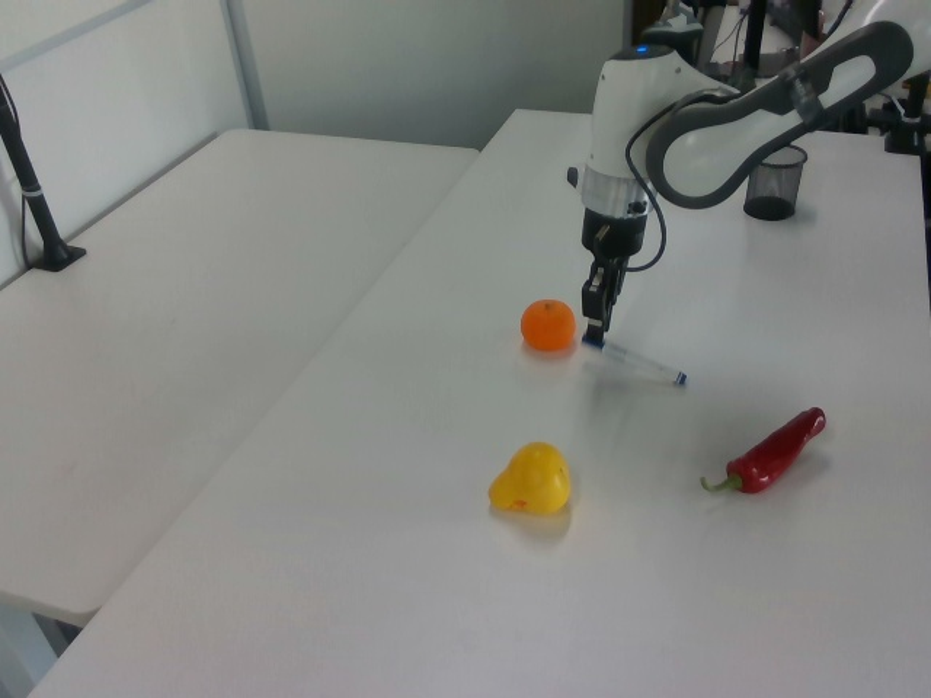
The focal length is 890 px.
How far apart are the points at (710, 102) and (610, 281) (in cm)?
25.2
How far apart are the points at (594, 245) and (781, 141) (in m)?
0.261
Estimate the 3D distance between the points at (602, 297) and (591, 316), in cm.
4.2
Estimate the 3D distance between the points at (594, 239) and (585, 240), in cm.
1.6
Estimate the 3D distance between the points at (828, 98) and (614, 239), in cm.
28.6
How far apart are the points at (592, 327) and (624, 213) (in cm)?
16.7
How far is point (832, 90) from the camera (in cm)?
82.5
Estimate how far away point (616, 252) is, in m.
1.047
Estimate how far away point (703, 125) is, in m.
0.864
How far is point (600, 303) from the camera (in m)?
1.058
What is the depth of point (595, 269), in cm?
106.2
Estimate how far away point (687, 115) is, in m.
0.874
